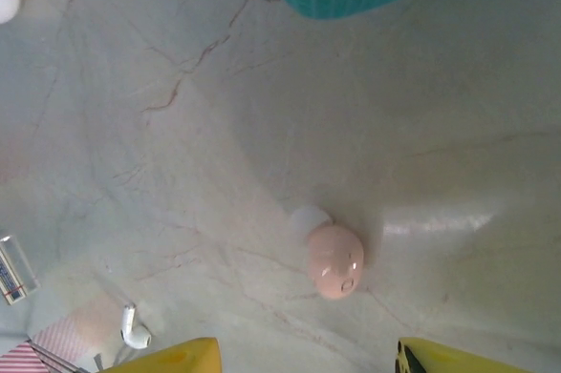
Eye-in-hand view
If the photo is trimmed a little at a time from the top, which of the white stemmed earbud at (134,329) or the small pale pink earbud at (334,260) gets cut off first?
The small pale pink earbud

If someone slid the white stemmed earbud at (134,329) farther out on the gripper's same side, would it move right or left as seen by the camera?
Left

In an upside-down mirrored copy of this picture, flipped only top to bottom, which half holds the white stemmed earbud at (134,329): right or left?
Left

If the gripper ignored the item closer to the image's top edge, which of the small pale pink earbud at (334,260) or the white stemmed earbud at (134,329) would it pick?
The white stemmed earbud

